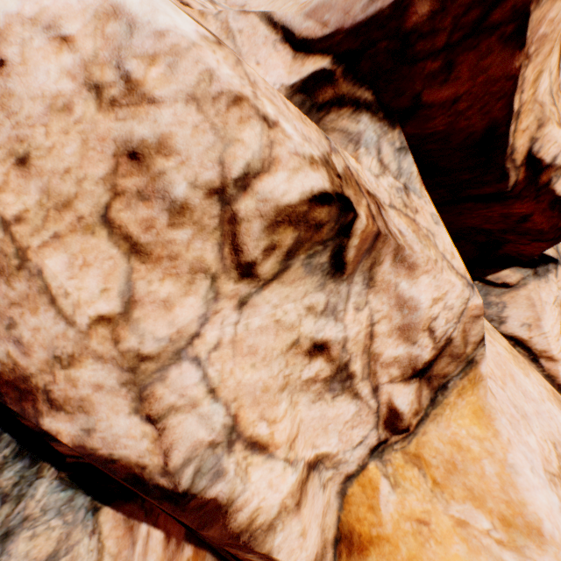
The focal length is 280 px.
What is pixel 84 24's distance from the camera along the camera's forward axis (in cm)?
309

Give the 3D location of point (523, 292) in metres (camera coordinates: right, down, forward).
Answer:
(7.74, 0.38, 8.92)

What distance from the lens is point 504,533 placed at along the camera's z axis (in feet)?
15.8

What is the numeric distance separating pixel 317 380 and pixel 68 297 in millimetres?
3875

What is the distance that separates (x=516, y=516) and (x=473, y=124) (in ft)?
23.4

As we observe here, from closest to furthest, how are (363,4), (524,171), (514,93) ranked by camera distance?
(363,4) < (514,93) < (524,171)

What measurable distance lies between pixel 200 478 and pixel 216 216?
3726 millimetres

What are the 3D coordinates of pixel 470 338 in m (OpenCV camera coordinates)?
(3.92, 1.20, 5.79)

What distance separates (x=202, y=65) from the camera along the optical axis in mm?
3264

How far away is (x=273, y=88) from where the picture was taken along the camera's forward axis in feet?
12.7

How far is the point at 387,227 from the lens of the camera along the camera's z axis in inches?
183

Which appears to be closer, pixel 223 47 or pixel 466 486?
pixel 223 47

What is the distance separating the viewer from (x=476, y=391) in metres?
5.92

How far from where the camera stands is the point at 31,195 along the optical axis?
3.27m

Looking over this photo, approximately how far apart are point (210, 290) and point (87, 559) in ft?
31.5

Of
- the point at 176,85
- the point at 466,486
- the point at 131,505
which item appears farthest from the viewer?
the point at 131,505

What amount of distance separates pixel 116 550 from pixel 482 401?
1027 centimetres

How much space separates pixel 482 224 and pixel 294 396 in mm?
7082

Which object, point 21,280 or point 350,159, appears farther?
point 350,159

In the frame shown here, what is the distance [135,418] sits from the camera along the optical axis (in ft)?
12.7

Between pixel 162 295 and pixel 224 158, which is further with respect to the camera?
pixel 162 295

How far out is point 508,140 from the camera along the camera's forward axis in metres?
5.73

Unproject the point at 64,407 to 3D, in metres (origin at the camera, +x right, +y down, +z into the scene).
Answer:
(-3.08, 1.81, 4.00)
